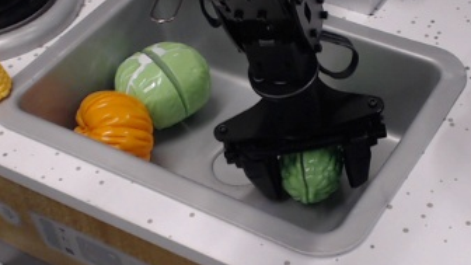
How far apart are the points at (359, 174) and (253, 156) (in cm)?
7.0
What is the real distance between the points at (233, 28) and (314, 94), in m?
0.06
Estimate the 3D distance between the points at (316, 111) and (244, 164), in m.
0.06
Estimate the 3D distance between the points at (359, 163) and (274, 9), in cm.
14.9
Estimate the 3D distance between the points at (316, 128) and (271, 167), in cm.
6.0
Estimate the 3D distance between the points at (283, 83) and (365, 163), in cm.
8.9
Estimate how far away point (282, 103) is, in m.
0.48
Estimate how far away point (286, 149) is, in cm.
52.5
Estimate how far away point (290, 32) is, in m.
0.44
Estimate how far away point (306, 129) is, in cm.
50.1
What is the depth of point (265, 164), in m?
0.53
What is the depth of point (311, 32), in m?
0.44
